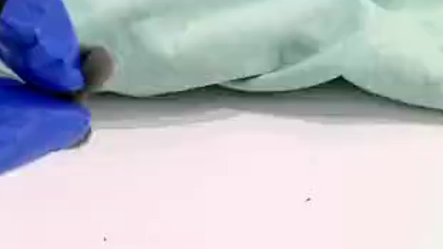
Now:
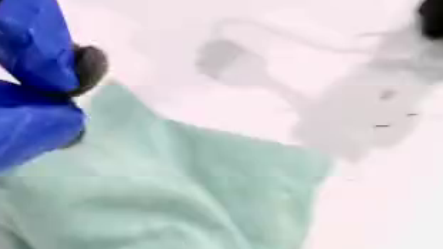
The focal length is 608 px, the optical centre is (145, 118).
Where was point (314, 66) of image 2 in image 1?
out of view
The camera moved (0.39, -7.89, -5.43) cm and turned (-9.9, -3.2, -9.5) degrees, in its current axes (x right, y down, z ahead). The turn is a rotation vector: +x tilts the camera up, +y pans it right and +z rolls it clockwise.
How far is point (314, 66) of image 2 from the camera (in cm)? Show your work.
Same point in image 1: out of view, so can't triangulate
Depth by eye ≈ 35.5 cm
